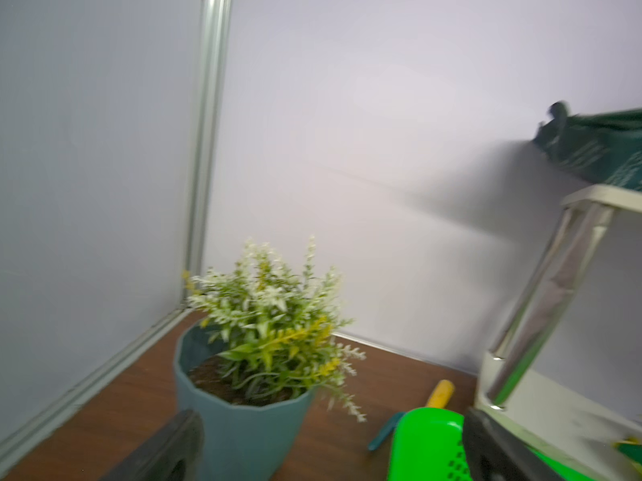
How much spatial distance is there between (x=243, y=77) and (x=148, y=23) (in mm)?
157

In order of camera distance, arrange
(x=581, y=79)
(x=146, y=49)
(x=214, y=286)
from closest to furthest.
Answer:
(x=214, y=286)
(x=146, y=49)
(x=581, y=79)

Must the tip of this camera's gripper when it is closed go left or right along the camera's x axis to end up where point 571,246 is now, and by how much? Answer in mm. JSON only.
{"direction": "right", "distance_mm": 282}

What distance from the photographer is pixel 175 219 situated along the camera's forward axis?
48.4 cm

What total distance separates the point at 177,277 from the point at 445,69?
0.577m

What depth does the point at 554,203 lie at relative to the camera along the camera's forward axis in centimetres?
44.8

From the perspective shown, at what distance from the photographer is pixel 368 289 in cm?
53.2

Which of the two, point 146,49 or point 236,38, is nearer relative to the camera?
point 146,49

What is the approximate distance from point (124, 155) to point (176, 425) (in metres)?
0.381

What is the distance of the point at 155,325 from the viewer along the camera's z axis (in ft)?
1.516

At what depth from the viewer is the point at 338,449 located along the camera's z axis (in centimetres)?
31.1

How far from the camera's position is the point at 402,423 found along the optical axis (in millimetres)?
240

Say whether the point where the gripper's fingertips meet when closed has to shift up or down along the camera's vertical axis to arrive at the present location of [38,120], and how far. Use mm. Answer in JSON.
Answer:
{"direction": "up", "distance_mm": 157}

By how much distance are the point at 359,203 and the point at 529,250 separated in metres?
0.309

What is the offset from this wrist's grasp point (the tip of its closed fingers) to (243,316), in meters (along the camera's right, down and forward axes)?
(-0.061, -0.001, 0.112)

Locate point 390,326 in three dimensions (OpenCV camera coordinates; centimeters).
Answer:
(14.2, 16.5, 54.0)

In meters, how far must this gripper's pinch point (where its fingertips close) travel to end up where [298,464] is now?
0.262

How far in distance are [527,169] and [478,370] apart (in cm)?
36.9

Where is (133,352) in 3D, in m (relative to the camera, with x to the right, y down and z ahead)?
(-0.271, 0.153, 0.389)

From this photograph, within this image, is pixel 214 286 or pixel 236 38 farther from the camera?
pixel 236 38

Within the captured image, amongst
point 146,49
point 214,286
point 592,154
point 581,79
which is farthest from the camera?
point 581,79

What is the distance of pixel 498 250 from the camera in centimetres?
47.7

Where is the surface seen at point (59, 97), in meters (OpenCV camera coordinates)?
(-0.249, -0.127, 0.272)

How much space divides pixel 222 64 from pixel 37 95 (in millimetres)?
288

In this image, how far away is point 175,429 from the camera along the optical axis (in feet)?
0.256

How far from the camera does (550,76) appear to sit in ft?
1.382

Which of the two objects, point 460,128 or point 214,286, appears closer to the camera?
point 214,286
